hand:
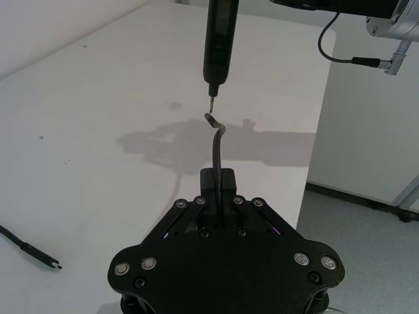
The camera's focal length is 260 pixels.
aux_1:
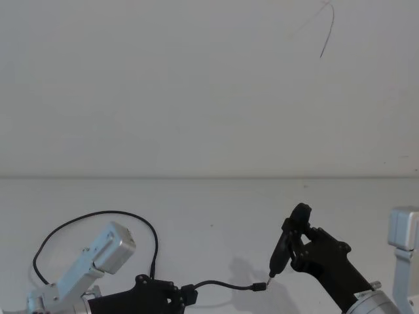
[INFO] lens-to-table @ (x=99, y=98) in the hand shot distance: 396 millimeters
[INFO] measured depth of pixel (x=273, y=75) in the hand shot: 459 millimeters
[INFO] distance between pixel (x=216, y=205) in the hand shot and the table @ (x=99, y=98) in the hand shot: 325 millimeters
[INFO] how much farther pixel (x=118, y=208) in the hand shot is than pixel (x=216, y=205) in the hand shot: 114 millimeters
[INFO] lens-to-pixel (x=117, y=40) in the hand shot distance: 540 millimeters
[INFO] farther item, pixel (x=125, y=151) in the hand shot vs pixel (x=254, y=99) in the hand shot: pixel (x=254, y=99) in the hand shot
